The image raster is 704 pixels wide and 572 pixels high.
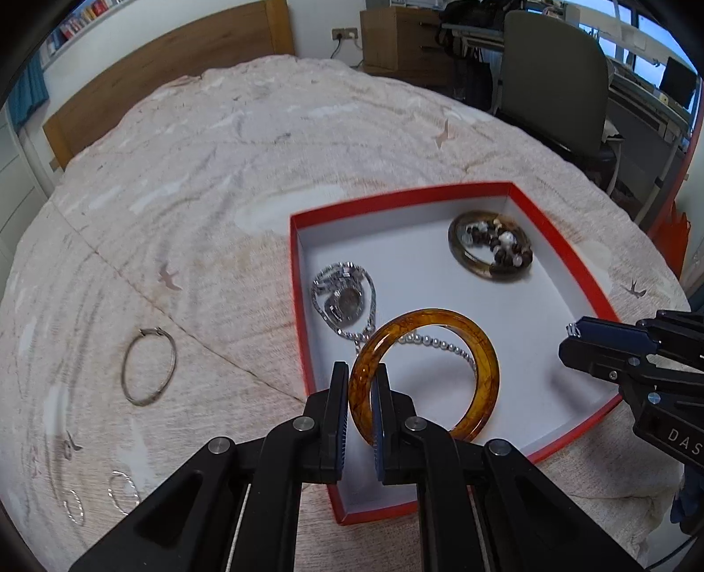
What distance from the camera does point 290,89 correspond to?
2.062ft

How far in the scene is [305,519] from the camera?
111 mm

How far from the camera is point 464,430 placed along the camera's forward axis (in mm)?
114

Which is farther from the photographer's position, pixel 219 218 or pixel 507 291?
pixel 219 218

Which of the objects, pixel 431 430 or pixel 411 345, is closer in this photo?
pixel 431 430

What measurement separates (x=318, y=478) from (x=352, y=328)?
12.4 cm

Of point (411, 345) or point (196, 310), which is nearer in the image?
point (411, 345)

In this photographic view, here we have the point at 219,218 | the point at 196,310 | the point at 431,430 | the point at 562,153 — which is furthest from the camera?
the point at 562,153

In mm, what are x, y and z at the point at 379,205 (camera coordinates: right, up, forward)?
(22, 66, 214)

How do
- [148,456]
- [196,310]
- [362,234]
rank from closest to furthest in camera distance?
[148,456], [196,310], [362,234]

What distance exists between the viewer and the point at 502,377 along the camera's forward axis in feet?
0.50

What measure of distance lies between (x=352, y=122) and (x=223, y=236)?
297 mm

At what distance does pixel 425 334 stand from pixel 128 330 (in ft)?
0.85

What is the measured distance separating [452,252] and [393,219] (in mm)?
57

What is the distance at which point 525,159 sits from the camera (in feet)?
0.92

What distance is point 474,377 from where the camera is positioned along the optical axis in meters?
0.15

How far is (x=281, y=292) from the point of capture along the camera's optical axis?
200mm

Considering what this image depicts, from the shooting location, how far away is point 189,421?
0.14 m

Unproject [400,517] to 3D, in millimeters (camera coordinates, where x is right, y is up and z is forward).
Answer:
(26, -125, 107)

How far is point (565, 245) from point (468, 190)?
0.10 meters

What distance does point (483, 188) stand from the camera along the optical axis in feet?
0.70

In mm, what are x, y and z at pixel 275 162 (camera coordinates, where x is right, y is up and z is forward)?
(-103, 166, 330)

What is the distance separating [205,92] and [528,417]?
1.22 meters
